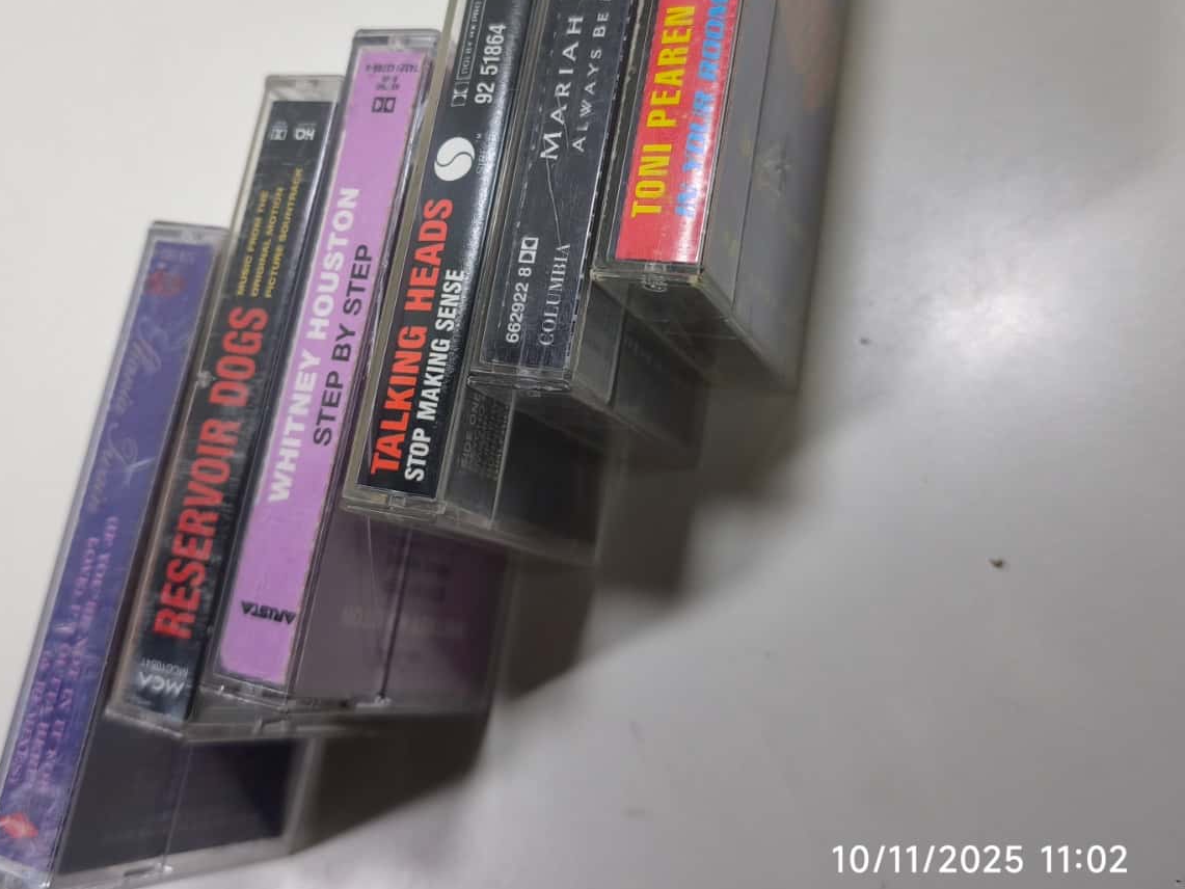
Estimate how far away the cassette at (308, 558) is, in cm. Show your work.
Edges: (436, 33), (277, 714)
Physical span ~ 12.8 cm
Span in the image = sqrt((436 - 277)**2 + (714 - 33)**2) = 699 px
Focal length ~ 1180 px
Depth = focal length * physical span / span in the image = 1180 * 12.8 / 699 = 21.6 cm
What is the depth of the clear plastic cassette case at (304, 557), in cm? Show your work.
Edges: (431, 29), (268, 735)
Physical span ~ 13.3 cm
Span in the image = sqrt((431 - 268)**2 + (735 - 29)**2) = 725 px
Depth = focal length * physical span / span in the image = 1180 * 13.3 / 725 = 21.6 cm
